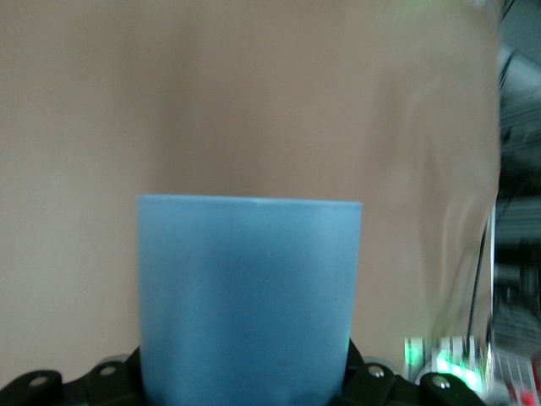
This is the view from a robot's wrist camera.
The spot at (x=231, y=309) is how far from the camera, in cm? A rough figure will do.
Roughly 9 cm.
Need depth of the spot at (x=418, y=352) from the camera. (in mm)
I'd estimate 617 mm.
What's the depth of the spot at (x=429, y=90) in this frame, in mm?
Approximately 704 mm.
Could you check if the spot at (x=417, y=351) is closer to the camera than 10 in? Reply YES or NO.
NO
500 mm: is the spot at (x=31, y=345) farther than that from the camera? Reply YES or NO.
NO
